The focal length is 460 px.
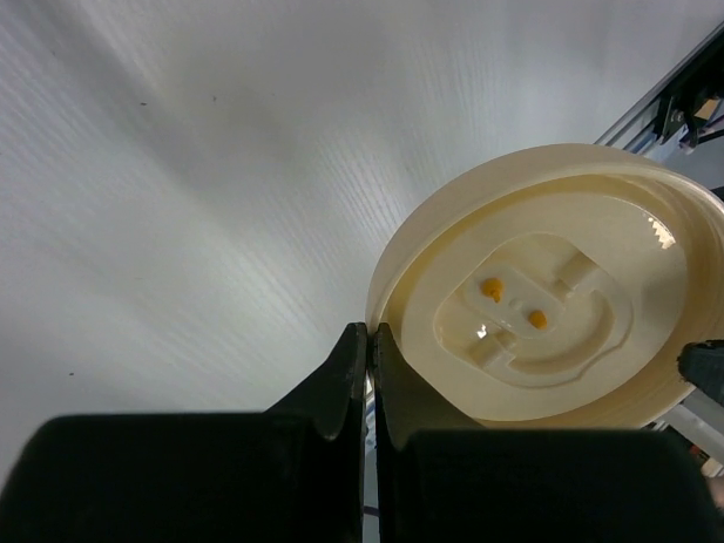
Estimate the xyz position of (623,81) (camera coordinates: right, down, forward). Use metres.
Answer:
(0.213, -0.155, 0.369)

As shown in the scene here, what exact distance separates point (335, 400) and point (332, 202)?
169 millimetres

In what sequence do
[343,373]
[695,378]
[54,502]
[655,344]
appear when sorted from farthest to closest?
[655,344] → [695,378] → [343,373] → [54,502]

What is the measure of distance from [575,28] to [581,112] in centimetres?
7.9

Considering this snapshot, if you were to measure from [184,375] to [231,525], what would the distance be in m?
0.233

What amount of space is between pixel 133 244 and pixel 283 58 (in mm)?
96

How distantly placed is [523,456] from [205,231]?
0.192m

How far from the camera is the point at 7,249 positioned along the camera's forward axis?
0.517ft

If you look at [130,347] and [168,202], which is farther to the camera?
[130,347]

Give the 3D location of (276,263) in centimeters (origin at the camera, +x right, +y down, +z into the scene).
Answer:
(-4.5, -0.4, 24.0)

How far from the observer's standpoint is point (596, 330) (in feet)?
0.508

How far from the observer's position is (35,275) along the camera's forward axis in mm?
168

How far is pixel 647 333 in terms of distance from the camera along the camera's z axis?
0.155m

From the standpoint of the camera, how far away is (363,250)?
28.0 cm

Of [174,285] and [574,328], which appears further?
[174,285]

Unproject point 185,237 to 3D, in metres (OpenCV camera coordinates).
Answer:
(-0.076, -0.015, 0.198)

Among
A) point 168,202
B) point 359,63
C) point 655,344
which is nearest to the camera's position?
point 655,344

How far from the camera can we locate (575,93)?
1.094 feet

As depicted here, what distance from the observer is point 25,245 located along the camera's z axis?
0.160 m

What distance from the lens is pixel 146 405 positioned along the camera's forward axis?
0.237 m

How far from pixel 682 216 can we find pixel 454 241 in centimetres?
6.8

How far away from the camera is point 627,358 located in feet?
0.525

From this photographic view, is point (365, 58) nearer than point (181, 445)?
No
